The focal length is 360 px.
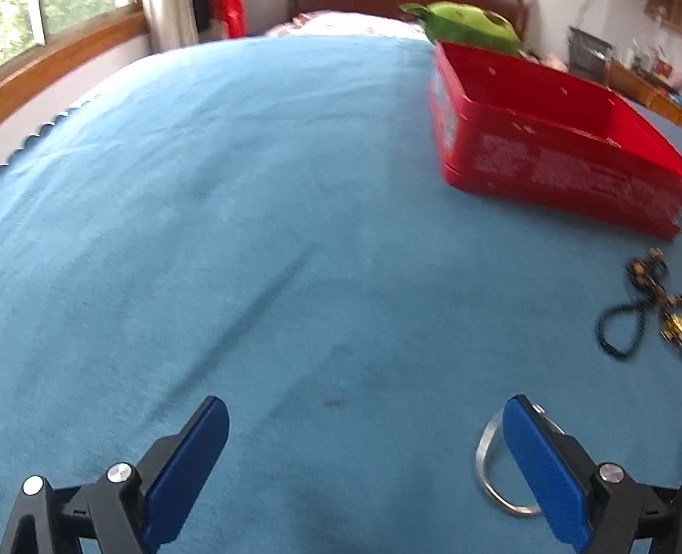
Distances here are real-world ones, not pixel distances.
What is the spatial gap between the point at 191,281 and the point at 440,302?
13.6 cm

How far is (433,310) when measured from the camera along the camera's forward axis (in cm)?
17.4

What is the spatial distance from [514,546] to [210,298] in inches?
7.33

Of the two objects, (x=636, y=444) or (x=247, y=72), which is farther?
(x=247, y=72)

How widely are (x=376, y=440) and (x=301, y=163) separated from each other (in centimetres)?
20.5

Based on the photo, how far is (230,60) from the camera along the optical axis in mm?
508

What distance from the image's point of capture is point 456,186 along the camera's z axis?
0.798 ft

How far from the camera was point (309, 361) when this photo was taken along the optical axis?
157mm

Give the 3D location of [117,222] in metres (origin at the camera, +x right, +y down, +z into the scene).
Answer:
(-0.165, -0.043, 0.222)

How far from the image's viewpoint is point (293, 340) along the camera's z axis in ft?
0.536

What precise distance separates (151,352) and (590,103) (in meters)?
0.534

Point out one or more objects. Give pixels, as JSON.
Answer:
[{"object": "silver ring", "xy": [491, 469]}]

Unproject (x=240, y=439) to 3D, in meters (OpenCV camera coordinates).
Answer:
(-0.043, 0.067, 0.133)

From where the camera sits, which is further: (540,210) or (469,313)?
(540,210)

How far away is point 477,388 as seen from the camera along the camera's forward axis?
0.147 m

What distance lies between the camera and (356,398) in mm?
145

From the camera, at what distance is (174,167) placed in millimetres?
265

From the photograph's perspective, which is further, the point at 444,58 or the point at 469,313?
the point at 444,58
